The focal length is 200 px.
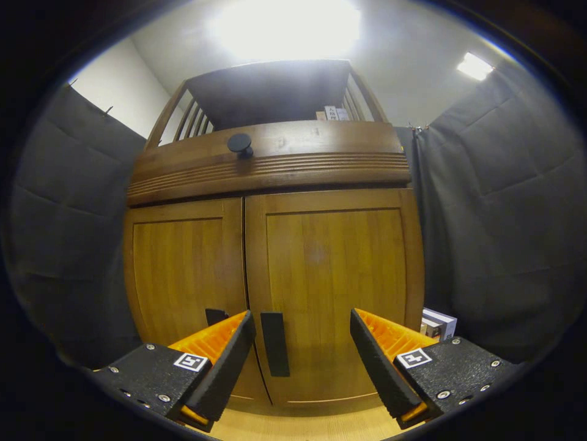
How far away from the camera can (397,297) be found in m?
0.245

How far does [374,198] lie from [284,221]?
0.141 meters

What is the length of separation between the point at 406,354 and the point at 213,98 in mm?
852

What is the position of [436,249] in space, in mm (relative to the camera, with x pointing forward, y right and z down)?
(811, 742, 167)

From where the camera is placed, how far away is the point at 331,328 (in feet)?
0.804

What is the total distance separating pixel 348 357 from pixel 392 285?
6.00 inches

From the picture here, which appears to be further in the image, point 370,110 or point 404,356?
point 370,110

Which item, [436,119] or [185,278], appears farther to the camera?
[436,119]

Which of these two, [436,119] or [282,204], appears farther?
[436,119]

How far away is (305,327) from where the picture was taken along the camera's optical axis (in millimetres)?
248

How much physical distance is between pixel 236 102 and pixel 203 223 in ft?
2.010

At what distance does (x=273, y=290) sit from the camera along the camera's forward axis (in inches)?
10.31

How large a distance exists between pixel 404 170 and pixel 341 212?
0.474 feet

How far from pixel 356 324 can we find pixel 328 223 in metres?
0.174

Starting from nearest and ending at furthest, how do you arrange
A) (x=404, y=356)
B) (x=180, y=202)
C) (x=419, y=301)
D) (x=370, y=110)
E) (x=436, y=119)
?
(x=404, y=356) → (x=419, y=301) → (x=180, y=202) → (x=370, y=110) → (x=436, y=119)

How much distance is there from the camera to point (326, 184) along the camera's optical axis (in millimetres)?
290

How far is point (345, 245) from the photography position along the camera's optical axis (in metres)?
0.268

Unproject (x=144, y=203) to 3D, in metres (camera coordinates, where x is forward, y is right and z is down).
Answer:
(0.295, -0.285, -0.038)

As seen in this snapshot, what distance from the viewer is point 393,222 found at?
0.881 feet

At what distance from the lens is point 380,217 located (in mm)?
272

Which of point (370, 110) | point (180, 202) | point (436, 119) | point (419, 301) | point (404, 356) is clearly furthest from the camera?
point (436, 119)

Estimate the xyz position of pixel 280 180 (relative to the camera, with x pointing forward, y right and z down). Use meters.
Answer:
(0.289, -0.020, -0.067)

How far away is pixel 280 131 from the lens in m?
0.317
